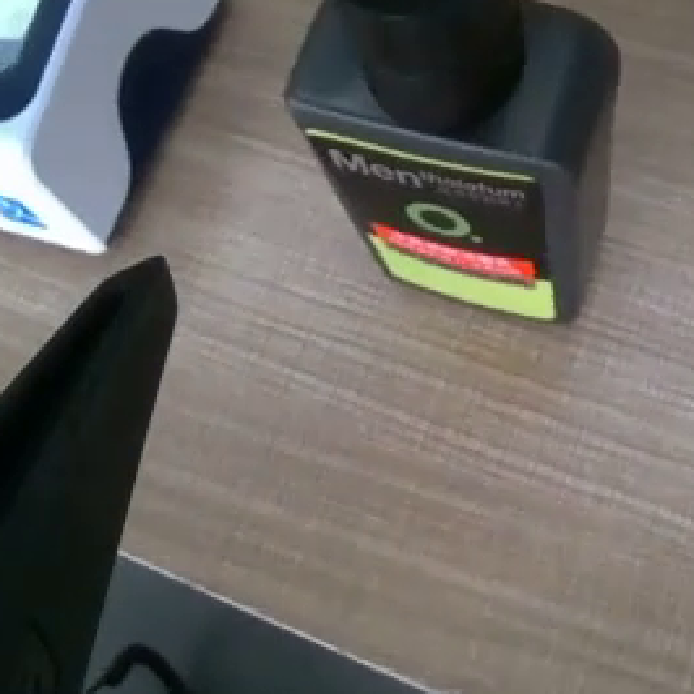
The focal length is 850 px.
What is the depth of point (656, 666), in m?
0.233
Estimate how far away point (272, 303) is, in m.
0.282
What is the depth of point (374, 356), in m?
0.271
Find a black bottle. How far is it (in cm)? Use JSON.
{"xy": [450, 95], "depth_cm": 15.7}
